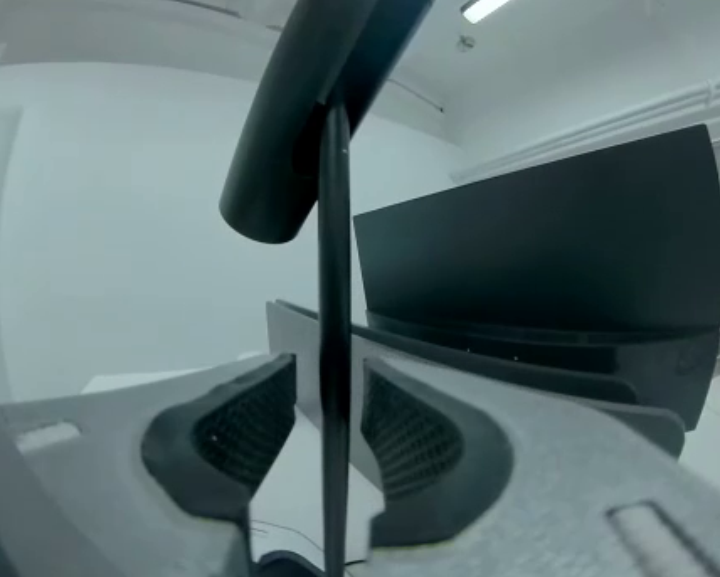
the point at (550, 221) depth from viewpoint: 30.2 centimeters
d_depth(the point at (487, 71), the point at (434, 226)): 192.7 centimeters
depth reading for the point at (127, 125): 87.8 centimeters
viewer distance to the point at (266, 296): 147.0 centimeters
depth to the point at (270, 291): 148.1 centimeters
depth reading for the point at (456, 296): 44.9 centimeters
